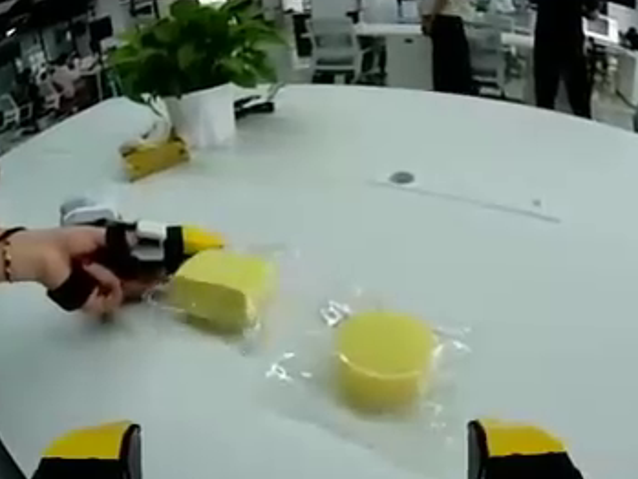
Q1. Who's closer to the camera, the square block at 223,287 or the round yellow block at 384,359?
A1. The round yellow block.

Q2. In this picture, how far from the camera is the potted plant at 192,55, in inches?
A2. 24.6 inches.

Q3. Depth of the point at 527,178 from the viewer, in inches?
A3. 22.3 inches.

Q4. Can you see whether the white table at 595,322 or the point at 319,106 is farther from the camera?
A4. The point at 319,106.

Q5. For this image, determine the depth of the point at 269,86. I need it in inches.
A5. 42.1 inches.

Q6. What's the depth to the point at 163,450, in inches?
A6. 10.0 inches.

